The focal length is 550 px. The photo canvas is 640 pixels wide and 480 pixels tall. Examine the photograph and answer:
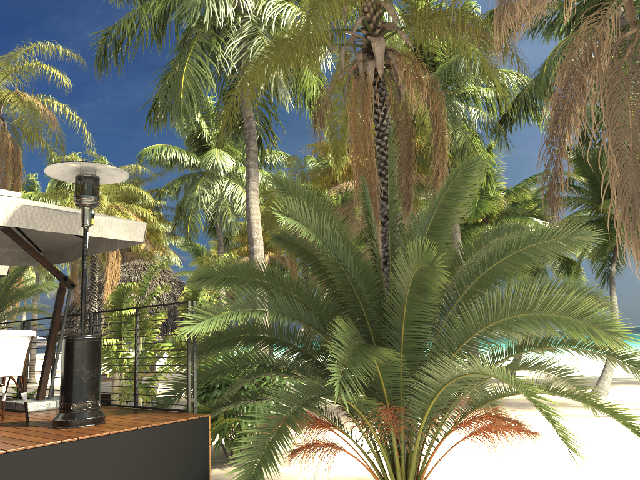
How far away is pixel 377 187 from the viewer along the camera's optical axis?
66.8ft

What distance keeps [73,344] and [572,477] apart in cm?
885

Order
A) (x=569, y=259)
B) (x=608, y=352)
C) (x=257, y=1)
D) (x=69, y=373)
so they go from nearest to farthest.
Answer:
(x=69, y=373) → (x=608, y=352) → (x=257, y=1) → (x=569, y=259)

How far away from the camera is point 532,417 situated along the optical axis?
54.4ft

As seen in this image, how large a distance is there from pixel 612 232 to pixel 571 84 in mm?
21713

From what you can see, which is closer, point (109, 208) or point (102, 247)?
point (102, 247)

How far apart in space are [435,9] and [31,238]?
266 inches

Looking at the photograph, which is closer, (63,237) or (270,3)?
(63,237)

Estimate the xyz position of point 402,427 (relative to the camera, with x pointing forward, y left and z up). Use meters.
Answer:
(6.03, -0.89, -2.15)

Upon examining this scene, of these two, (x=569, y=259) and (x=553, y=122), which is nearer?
(x=553, y=122)

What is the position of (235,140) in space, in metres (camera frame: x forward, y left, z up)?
(17.15, 2.62, 2.74)

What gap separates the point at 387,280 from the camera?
8836 millimetres

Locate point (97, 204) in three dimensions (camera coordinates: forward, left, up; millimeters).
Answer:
(4880, 1956, 223)

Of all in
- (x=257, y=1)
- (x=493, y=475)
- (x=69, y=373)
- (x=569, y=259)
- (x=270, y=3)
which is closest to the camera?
(x=69, y=373)

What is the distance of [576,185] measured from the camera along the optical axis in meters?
29.5

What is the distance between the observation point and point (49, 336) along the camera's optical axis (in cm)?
606

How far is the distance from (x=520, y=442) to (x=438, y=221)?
948 cm

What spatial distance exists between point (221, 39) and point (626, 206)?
10.6m

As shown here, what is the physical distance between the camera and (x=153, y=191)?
30.6 metres

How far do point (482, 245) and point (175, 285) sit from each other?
66.8 ft

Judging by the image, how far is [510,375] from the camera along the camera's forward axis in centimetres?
430

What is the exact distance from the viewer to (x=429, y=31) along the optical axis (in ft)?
30.7

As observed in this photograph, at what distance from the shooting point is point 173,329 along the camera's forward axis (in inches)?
884
